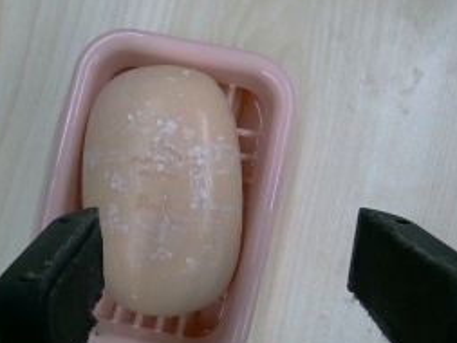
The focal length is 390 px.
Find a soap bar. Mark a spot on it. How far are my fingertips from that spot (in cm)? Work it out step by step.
Where the fingertips would meet: at (226, 235), depth ≈ 11.4 cm
Soap bar: at (163, 157), depth ≈ 13.2 cm
Ahead = object depth - fingertip depth = 13.2 - 11.4 = 1.8 cm
Right of the fingertips ≈ -2.0 cm
Down from the fingertips ≈ -2.5 cm
Straight-line distance = √(ahead² + right² + down²) = √(1.8² + (-2.0)² + (-2.5)²) = 3.7 cm
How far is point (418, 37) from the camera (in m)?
0.174
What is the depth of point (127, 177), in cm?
13.3
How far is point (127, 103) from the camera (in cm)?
13.5
